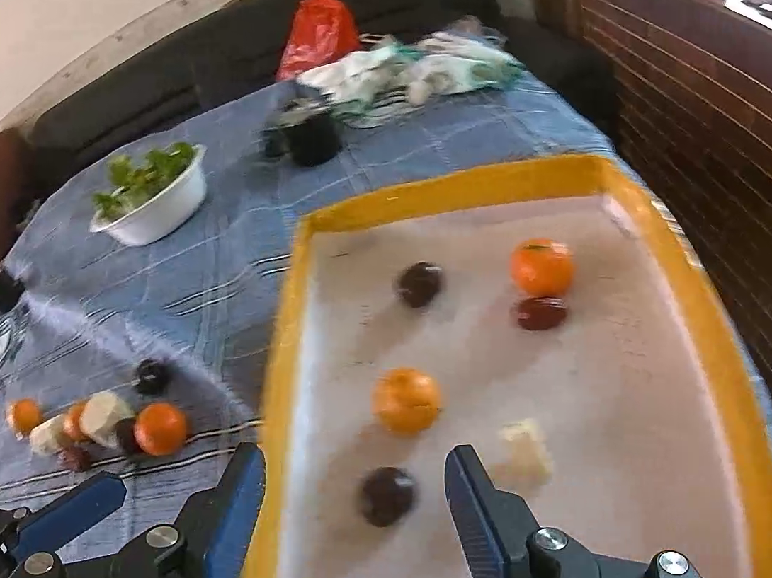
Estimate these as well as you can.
- If this photo were flipped upside down, would the small reddish fruit at pixel (538, 314) appear above the dark plum?
- No
- If your gaze crosses the photo side to side and lands on the pale cut chunk later than the dark plum, which edge is it heading toward, left or right?
- Right
- Suppose the round orange mandarin at pixel (406, 399) got nudged directly toward the pale cut chunk. Would it move to the left or right in the image?
- Right
- Would a right-to-left scan of this photo reach the small reddish fruit at pixel (538, 314) before the round orange mandarin at pixel (406, 399)?
- Yes
- If you rotated this photo by 180 degrees, would the dark plum be the lower of the two, compared with the small reddish fruit at pixel (538, 314)?
- No
